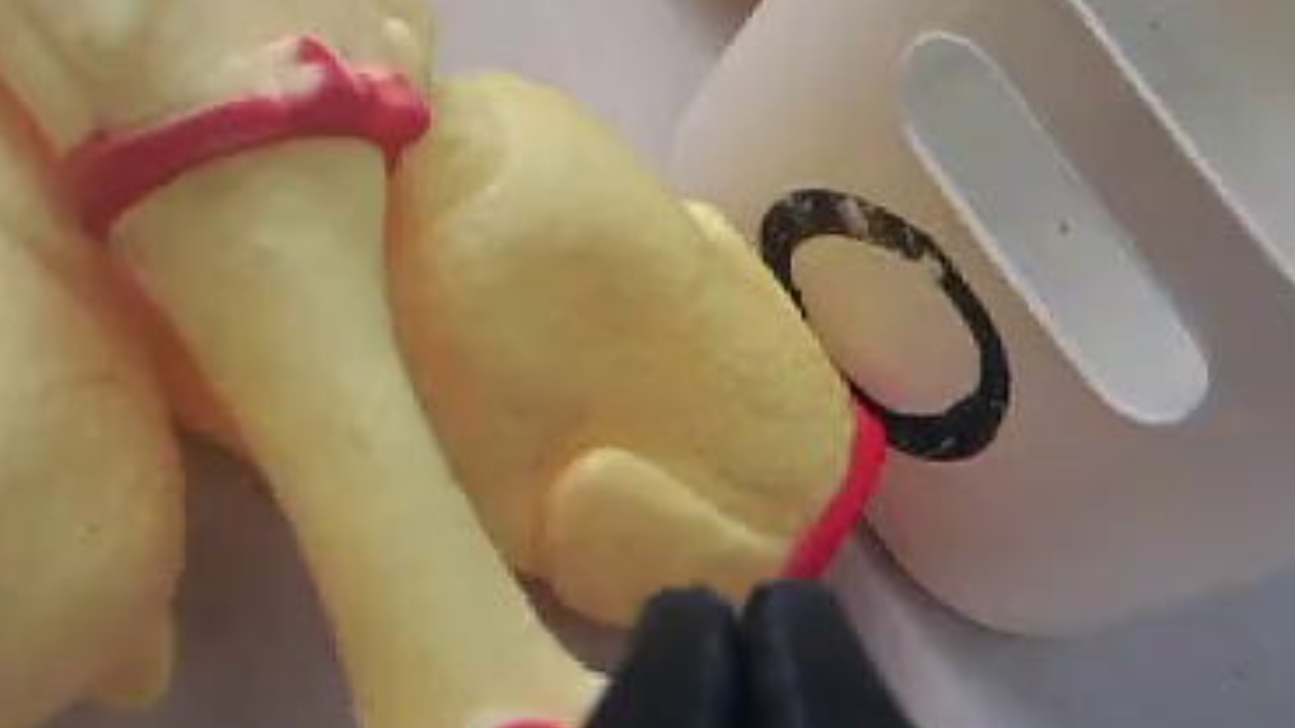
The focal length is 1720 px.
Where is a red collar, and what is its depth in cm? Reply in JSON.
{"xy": [351, 99], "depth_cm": 24.7}
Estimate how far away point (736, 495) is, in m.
0.33
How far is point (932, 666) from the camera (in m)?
0.38
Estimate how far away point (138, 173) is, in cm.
23.8
